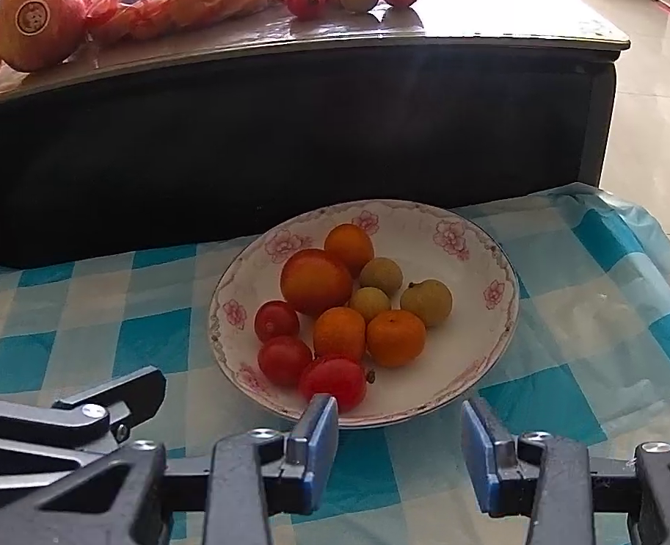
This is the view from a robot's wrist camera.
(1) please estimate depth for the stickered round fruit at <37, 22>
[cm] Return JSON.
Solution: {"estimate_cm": 33.1}
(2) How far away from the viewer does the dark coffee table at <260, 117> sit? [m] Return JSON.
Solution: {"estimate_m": 0.352}
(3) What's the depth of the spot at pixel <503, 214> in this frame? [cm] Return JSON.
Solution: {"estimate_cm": 37.4}
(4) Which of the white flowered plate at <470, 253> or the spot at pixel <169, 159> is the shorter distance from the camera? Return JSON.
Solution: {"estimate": "white flowered plate at <470, 253>"}
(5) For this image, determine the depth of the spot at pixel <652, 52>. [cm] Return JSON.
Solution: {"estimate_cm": 139.7}
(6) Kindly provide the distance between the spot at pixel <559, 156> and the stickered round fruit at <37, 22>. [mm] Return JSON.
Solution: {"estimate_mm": 399}
